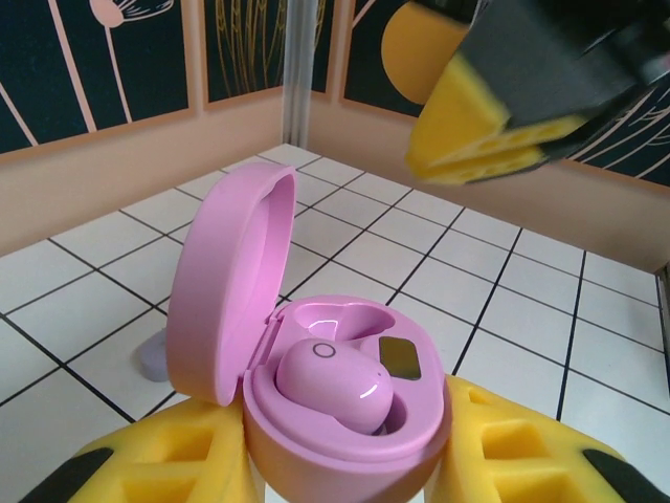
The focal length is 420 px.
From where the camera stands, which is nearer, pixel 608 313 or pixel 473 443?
pixel 473 443

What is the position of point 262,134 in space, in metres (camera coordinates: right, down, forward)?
(-0.143, -0.241, 0.836)

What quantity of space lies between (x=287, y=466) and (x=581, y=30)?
0.586 feet

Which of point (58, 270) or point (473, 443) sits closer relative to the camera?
point (473, 443)

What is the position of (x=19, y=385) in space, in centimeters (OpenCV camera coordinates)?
(-26.7, 11.2, 34.9)

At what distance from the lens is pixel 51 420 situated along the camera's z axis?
1.075 feet

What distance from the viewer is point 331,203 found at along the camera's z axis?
68.4cm

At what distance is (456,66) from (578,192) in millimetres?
646

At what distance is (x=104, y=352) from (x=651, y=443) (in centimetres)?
51.4

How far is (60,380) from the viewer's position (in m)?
0.357

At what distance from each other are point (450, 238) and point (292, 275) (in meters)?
0.265

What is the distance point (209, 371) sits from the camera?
0.222 ft

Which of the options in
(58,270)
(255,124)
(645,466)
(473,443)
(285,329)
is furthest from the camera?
(255,124)

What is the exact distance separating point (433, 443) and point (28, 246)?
0.579 m

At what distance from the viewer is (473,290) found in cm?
53.4

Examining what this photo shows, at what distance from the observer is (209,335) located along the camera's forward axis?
0.066 meters

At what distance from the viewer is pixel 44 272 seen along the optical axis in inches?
18.34

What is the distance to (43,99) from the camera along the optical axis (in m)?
0.467

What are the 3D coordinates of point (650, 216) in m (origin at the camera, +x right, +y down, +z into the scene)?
(0.504, -0.059, 0.650)

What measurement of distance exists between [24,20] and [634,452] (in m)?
0.728

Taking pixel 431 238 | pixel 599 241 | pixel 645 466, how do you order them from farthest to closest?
pixel 599 241
pixel 431 238
pixel 645 466

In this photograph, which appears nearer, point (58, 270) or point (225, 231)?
point (225, 231)

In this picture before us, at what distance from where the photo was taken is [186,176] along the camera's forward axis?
700 millimetres
